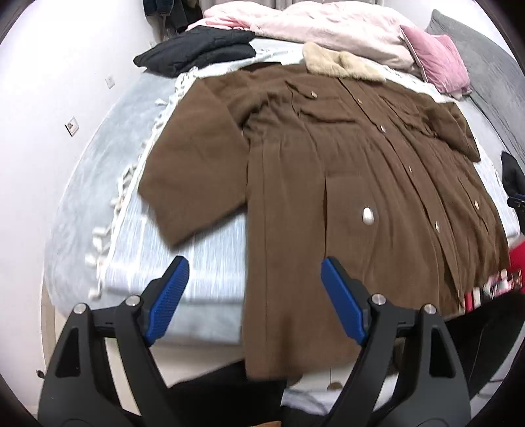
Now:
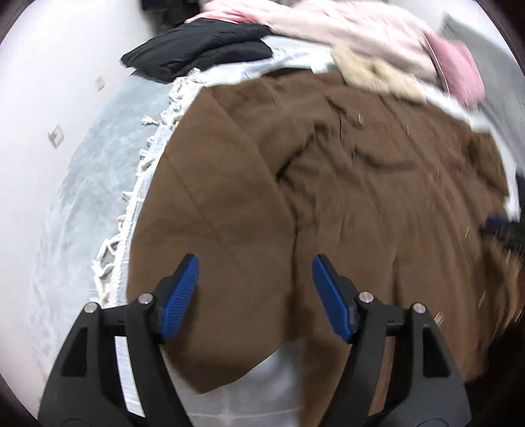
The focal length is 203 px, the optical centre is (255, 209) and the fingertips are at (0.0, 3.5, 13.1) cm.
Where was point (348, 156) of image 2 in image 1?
[294, 114]
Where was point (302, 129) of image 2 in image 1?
[260, 98]
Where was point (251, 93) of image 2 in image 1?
[231, 81]
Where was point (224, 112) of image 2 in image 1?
[211, 93]
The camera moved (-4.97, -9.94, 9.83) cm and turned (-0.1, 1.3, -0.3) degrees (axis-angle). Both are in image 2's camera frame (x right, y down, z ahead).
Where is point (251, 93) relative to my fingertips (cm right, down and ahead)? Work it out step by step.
Match in image 1: (231, 81)
Lens distortion: too large to triangulate
Depth by eye ≈ 25.0 cm
Right of the camera ≈ -0.5 cm
Down from the camera ≈ -16.1 cm
Offset = (right, down, depth) − fingertips = (-0.5, -16.1, 25.0) − (0.0, 3.5, 13.1) = (-0.5, -19.6, 11.9) cm
Is that point where the fingertips would close? no
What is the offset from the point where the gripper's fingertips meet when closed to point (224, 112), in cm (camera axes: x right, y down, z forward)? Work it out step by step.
Match in image 1: (211, 93)
Lens distortion: too large to triangulate
Depth by eye ≈ 20.2 cm
Right of the camera ≈ -3.4 cm
Down from the camera ≈ -10.6 cm
Offset = (right, down, depth) − fingertips = (-3.4, -10.6, 20.2) − (0.0, 3.5, 13.1) = (-3.4, -14.1, 7.1) cm
Is that point where the fingertips would close? no
